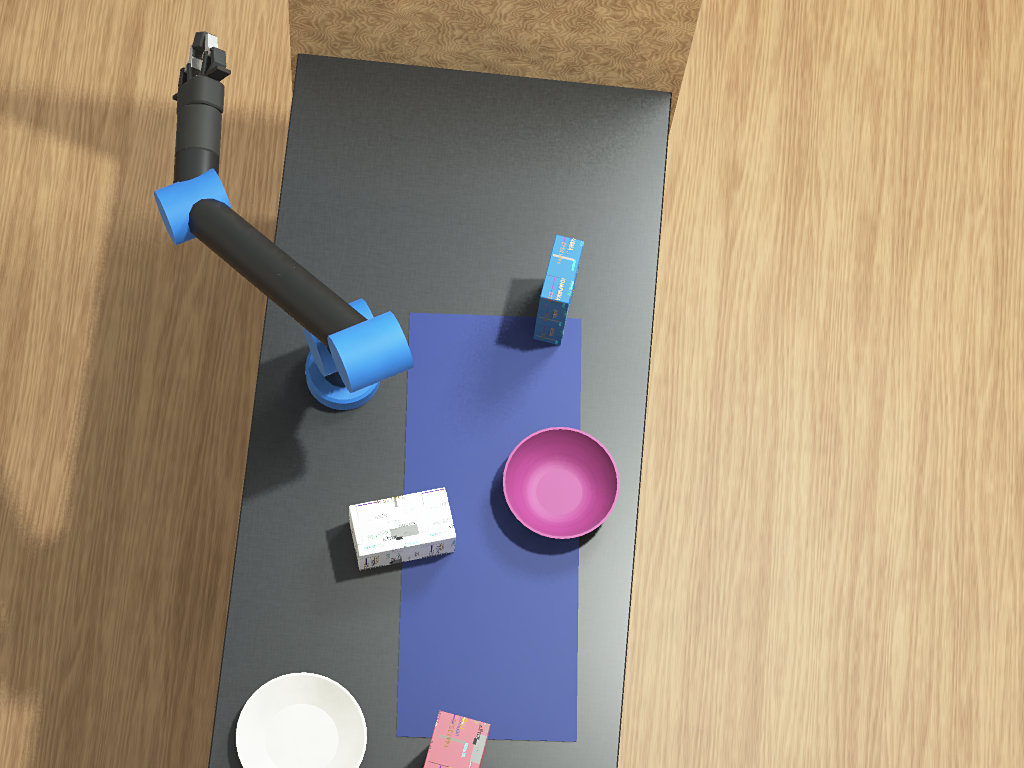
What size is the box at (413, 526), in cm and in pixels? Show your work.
True size: about 12.8 cm
Edges: (353, 538), (451, 519)
Apparent size = sqrt((451 - 353)^2 + (538 - 519)^2) = 100 px
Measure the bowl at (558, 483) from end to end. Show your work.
True size: about 15.1 cm
Edges: (503, 483), (619, 483)
Apparent size = 619 - 503 = 116 px
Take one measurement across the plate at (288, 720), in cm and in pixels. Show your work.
True size: about 15.9 cm
Edges: (238, 720), (364, 720)
Apparent size = 364 - 238 = 126 px
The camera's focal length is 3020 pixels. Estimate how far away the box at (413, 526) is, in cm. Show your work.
Distance from the camera = focal length * true size / apparent size = 3020 * 12.8 / 100 = 386.6 cm
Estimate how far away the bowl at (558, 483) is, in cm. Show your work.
Distance from the camera = focal length * true size / apparent size = 3020 * 15.1 / 116 = 393.1 cm
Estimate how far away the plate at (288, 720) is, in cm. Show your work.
Distance from the camera = focal length * true size / apparent size = 3020 * 15.9 / 126 = 381.1 cm
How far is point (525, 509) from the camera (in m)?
3.936
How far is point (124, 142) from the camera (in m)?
4.792
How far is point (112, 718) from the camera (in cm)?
449.0
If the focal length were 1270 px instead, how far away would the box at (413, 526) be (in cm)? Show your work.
Distance from the camera = focal length * true size / apparent size = 1270 * 12.8 / 100 = 162.6 cm
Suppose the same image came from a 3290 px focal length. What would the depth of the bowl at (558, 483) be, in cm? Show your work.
Distance from the camera = focal length * true size / apparent size = 3290 * 15.1 / 116 = 428.3 cm
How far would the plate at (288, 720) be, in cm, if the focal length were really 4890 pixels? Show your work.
Distance from the camera = focal length * true size / apparent size = 4890 * 15.9 / 126 = 617.1 cm
